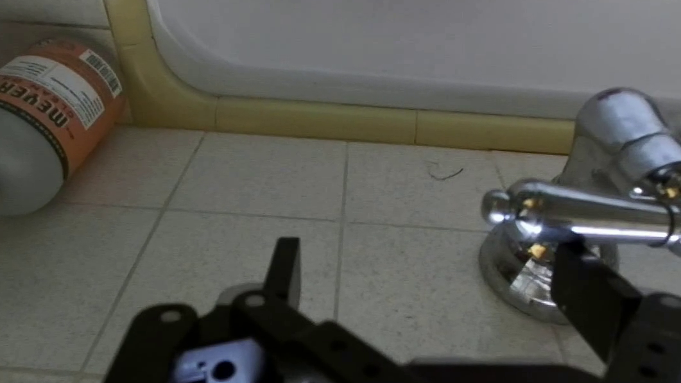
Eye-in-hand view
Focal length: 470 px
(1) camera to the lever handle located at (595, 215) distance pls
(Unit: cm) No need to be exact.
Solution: 15 cm
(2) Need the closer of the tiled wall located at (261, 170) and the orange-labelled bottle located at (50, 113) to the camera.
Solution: the orange-labelled bottle
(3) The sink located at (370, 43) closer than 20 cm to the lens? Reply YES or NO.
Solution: NO
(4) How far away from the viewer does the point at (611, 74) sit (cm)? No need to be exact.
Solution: 37 cm
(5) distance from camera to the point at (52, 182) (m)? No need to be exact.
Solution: 0.26 m
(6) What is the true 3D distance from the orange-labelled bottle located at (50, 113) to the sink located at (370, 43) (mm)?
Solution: 231 mm
